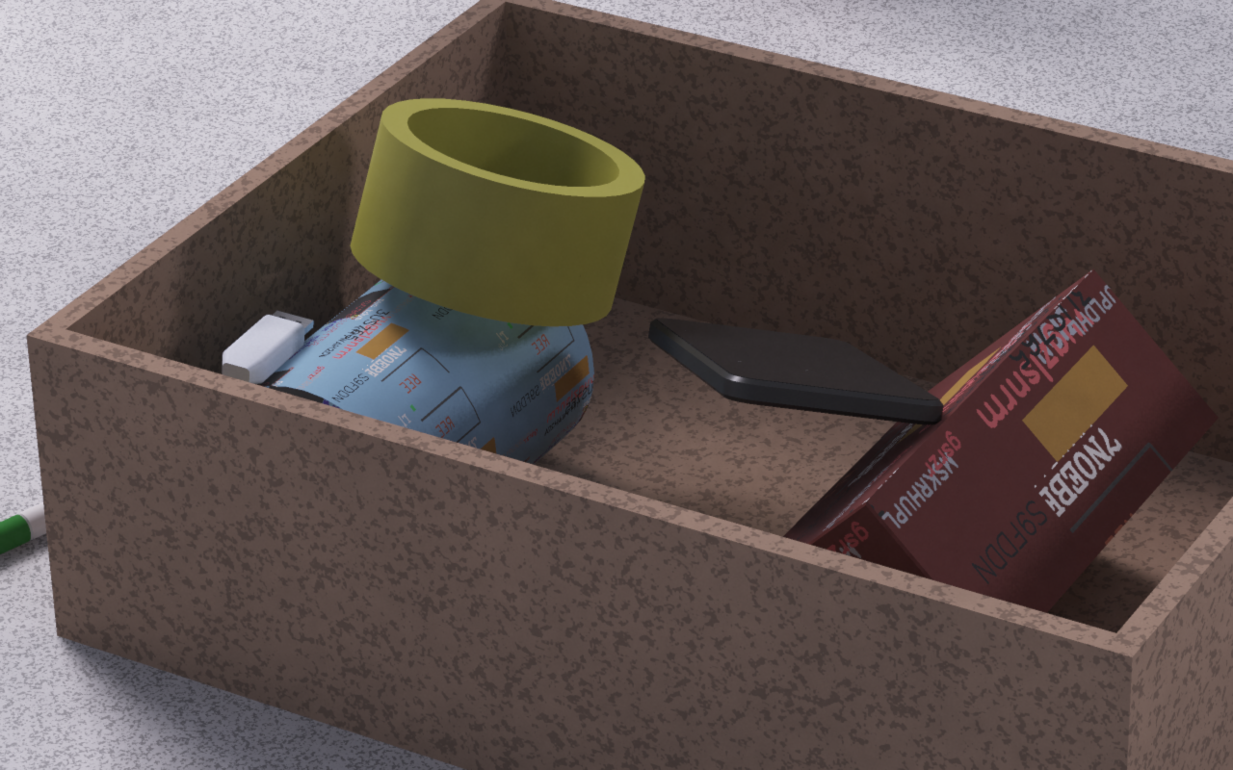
Seen from the camera, the plug at pixel (265,346) lies at a depth of 1.52m.
The spot at (762,34) sits 1.93m from the camera.
The phone at pixel (794,372) sits 1.45m from the camera.
The scene depth at the spot at (335,109) is 1.61m.
Of the pair the spot at (837,54) and the spot at (854,218), the one farther out is the spot at (837,54).
From the lens, the spot at (48,186) is about 1.82m away.
